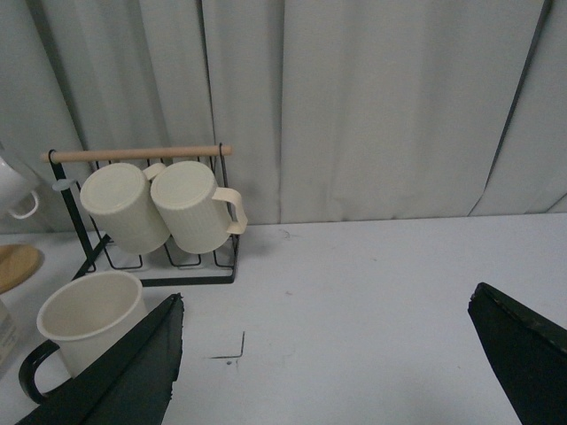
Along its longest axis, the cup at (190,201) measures 11 cm.
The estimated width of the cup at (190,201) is 8 cm.
